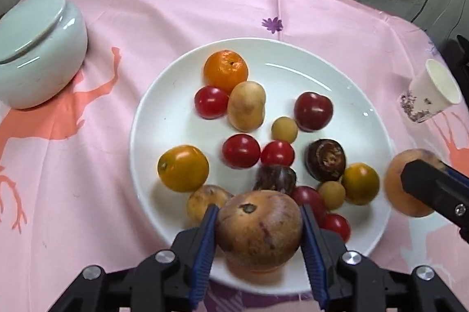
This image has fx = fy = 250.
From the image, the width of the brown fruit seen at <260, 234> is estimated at 0.04 metres.
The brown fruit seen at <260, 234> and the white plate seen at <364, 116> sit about 0.22 metres from each other.
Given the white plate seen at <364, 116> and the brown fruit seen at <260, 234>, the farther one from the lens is the white plate.
